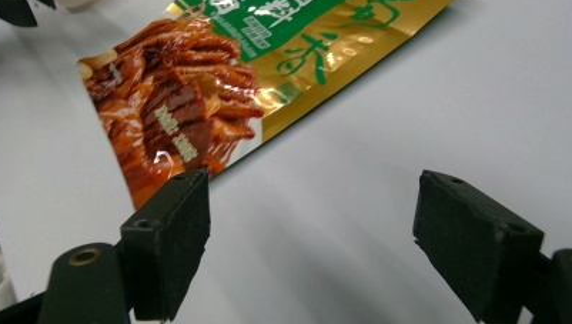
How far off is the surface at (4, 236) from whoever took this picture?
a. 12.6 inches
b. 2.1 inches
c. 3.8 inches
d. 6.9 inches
d. 6.9 inches
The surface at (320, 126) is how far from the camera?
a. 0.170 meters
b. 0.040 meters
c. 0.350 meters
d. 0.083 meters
a. 0.170 meters
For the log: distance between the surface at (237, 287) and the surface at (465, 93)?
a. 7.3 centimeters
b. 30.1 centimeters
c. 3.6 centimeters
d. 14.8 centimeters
d. 14.8 centimeters
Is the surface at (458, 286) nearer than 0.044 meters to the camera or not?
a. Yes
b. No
b. No
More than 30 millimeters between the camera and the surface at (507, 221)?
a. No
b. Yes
b. Yes
